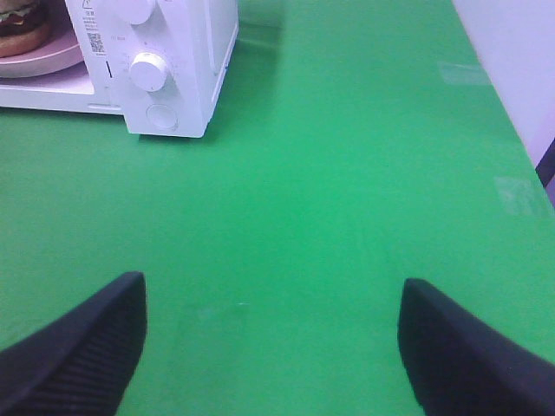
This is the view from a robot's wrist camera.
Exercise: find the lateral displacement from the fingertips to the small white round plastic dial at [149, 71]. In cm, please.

Left by 12.2 cm.

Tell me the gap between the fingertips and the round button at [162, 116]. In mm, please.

Around 411 mm.

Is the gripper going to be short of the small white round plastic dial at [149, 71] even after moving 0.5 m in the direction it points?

Nope.

